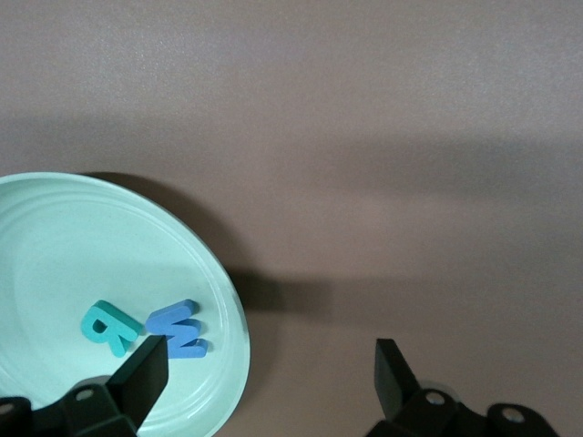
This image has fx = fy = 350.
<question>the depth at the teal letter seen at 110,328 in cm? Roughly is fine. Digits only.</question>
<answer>22</answer>
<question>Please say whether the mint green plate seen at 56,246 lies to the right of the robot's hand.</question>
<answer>no</answer>
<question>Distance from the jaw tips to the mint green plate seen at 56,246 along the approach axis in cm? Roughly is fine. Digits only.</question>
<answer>5</answer>
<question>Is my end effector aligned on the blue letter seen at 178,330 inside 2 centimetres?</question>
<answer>no</answer>
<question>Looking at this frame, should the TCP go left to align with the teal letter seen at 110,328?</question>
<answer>yes</answer>
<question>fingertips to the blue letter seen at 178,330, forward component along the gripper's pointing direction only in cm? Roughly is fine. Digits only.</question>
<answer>5</answer>
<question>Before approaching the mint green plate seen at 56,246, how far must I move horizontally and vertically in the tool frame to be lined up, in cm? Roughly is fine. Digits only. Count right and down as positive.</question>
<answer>-13, -4</answer>
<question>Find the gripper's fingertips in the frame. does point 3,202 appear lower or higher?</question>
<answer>higher</answer>
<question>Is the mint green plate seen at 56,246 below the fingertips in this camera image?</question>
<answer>no</answer>
